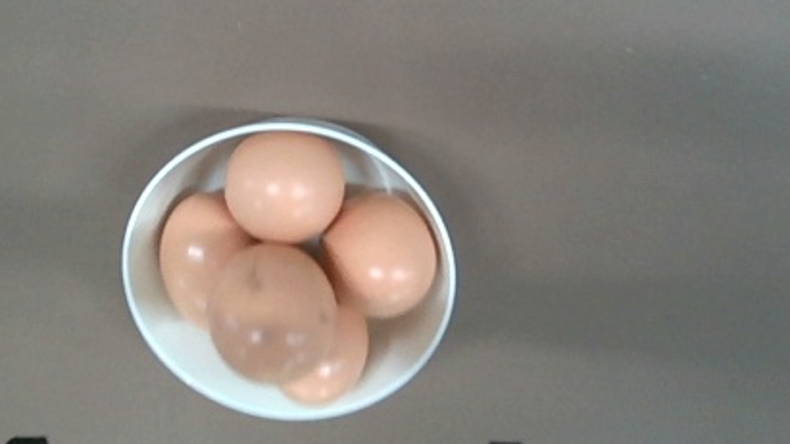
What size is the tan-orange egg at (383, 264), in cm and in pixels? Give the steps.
Actual span ≈ 4.3 cm
Opposite edges: (361, 197), (400, 314)
Span in pixels = sqrt((400 - 361)^2 + (314 - 197)^2) = 123 px
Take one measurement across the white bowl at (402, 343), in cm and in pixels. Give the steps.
Actual span ≈ 11.9 cm
Opposite edges: (123, 270), (454, 270)
Span in pixels = 454 - 123 = 331 px
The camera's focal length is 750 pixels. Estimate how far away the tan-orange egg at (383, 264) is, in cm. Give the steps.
Depth = focal length * actual span / span in pixels = 750 * 4.3 / 123 = 26.2 cm
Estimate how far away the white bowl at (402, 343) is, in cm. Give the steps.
Depth = focal length * actual span / span in pixels = 750 * 11.9 / 331 = 27.0 cm
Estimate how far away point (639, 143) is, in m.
0.28
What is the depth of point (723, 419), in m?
0.33
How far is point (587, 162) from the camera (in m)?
0.29
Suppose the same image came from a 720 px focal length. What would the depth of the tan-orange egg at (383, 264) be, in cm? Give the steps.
Depth = focal length * actual span / span in pixels = 720 * 4.3 / 123 = 25.2 cm
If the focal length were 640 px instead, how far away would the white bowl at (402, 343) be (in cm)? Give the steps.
Depth = focal length * actual span / span in pixels = 640 * 11.9 / 331 = 23.0 cm
